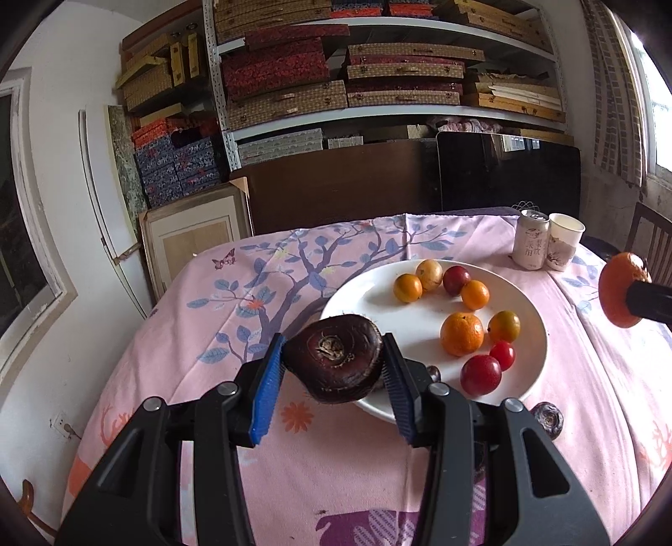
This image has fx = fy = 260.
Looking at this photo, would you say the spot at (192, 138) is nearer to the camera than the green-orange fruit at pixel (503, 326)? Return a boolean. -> false
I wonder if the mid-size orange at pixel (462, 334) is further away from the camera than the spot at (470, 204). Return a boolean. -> false
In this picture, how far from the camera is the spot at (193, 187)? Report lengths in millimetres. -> 1151 millimetres
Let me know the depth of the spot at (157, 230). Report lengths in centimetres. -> 109.0 centimetres
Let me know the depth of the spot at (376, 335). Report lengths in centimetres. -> 11.2 centimetres
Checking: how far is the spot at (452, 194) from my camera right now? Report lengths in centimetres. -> 100.6 centimetres
